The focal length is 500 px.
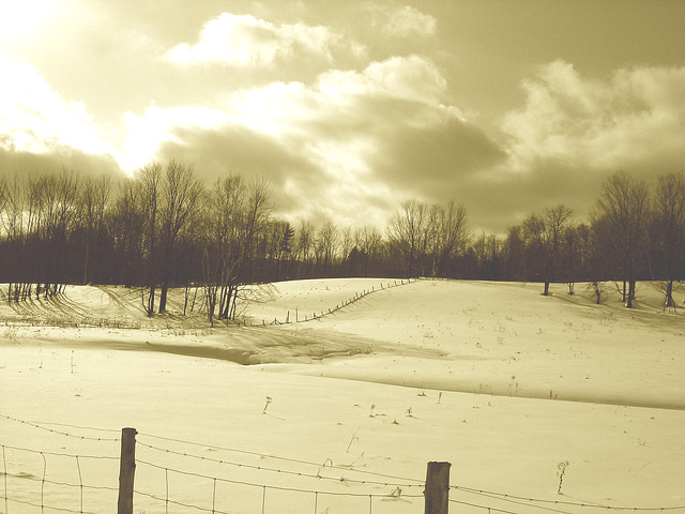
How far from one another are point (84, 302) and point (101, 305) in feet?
9.56

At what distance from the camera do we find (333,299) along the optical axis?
2392 inches

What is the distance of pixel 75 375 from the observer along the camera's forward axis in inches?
608

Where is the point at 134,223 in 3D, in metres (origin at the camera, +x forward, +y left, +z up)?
(72.69, 30.20, 4.89)

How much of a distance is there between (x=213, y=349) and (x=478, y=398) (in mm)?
15794

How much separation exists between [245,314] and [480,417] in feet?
141

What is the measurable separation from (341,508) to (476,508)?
185 centimetres

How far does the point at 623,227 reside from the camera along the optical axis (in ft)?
204

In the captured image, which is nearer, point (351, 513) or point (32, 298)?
point (351, 513)

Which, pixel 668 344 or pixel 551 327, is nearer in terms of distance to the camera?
pixel 668 344

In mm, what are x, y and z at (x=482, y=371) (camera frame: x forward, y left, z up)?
(22219, -6194, -5055)

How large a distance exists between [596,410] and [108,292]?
54.2 metres

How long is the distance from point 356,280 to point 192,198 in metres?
32.0

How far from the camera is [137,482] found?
7.34 metres

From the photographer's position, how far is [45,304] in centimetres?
5288

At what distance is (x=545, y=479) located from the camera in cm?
826

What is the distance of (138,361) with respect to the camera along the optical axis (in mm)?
20203

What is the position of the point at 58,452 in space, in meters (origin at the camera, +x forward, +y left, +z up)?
(8.35, 4.74, -3.26)

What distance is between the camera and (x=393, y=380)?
19594 millimetres

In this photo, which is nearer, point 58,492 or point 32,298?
point 58,492

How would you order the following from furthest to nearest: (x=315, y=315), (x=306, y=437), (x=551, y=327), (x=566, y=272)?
(x=566, y=272) > (x=315, y=315) > (x=551, y=327) > (x=306, y=437)

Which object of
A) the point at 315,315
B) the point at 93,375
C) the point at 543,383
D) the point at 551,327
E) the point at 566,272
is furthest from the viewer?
the point at 566,272

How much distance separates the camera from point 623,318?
49.1 meters
